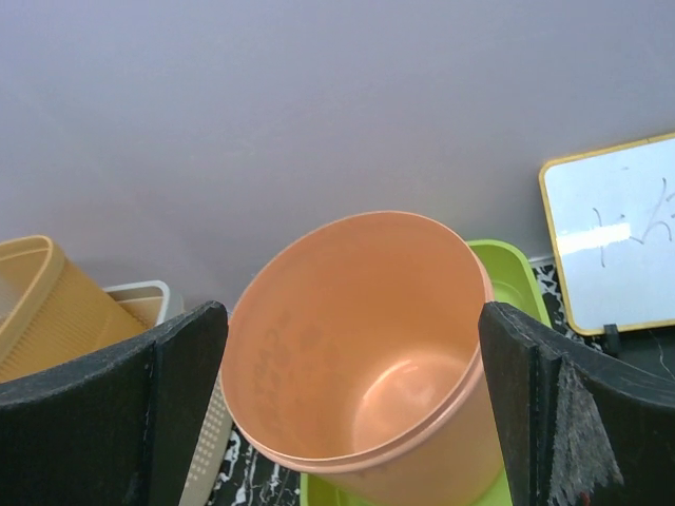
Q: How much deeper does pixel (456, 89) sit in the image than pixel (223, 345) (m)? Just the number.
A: 0.332
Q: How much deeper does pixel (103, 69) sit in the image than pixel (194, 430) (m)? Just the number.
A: 0.382
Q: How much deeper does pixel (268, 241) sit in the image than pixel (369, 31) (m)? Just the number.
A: 0.214
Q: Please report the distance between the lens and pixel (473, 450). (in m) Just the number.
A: 0.353
